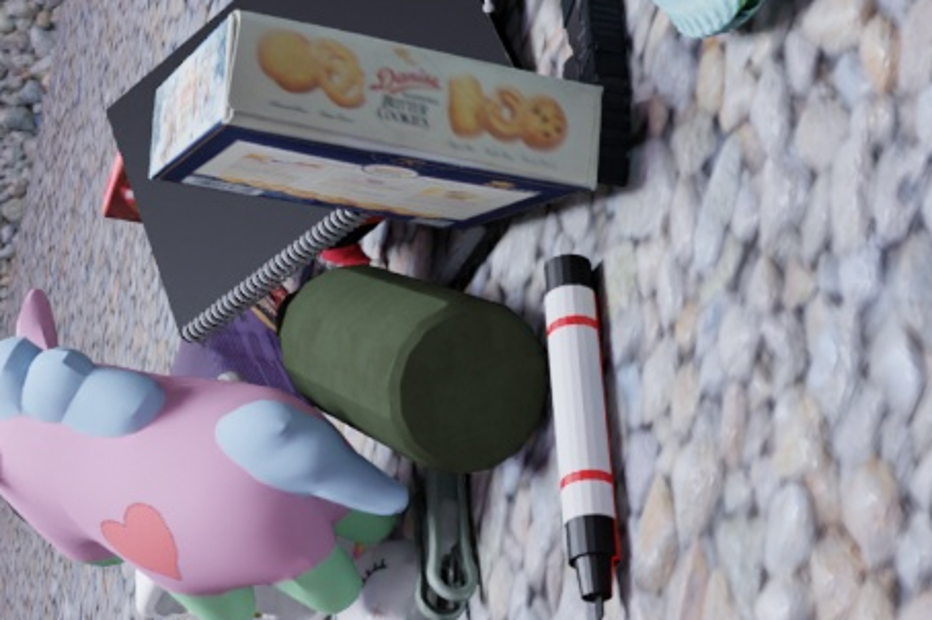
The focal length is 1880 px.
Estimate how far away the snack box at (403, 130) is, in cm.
73.4
